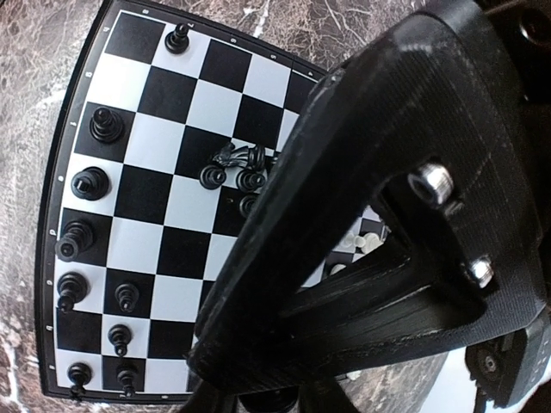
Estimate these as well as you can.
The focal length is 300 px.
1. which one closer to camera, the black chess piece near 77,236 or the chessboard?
The black chess piece is closer.
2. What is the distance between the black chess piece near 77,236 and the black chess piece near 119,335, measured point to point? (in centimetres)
It comes to 7.1cm.
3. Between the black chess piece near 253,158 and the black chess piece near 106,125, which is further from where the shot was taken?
It's the black chess piece near 253,158.
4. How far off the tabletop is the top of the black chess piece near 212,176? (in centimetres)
Its top is 2.5cm up.
